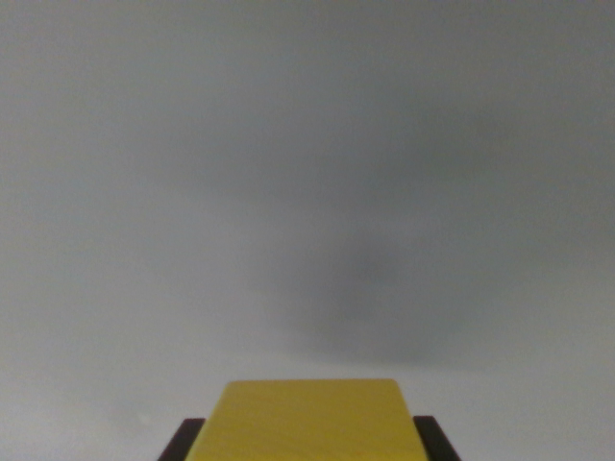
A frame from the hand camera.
What's the distance to point [78, 33] from the camera position in millimetres?
=> approx. 192 millimeters
what depth is point [296, 50] at
[millimetres]
=> approx. 191 millimeters
What's the camera depth reading for point [558, 52] in millimetres?
=> approx. 190 millimeters
Now find how far point [195, 349] is from point [558, 52]. [millimetres]
=> approx. 155 millimeters
How far from point [78, 33] is point [209, 230] in millimetres?
=> approx. 76 millimeters
